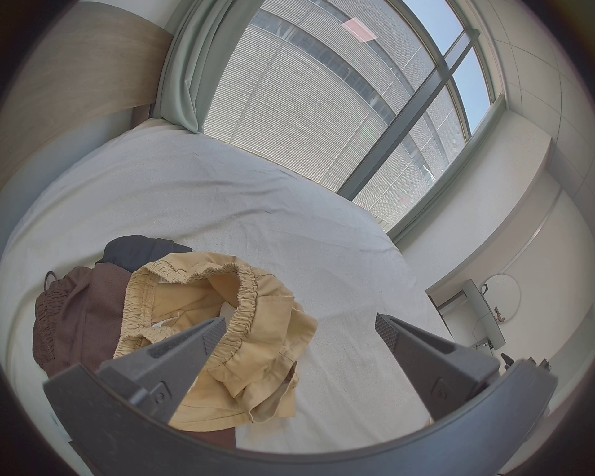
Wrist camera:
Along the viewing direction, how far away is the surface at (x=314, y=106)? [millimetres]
Looks like 911 mm.
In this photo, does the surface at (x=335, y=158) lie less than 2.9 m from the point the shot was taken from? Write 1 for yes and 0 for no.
1
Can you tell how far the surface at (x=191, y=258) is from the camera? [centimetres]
It's 20.4 cm away.
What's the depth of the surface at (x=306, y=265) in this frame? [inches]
Looks like 18.4 in.
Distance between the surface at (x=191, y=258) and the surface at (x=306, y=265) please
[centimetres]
roughly 32.2 cm
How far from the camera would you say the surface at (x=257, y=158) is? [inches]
35.9 in.
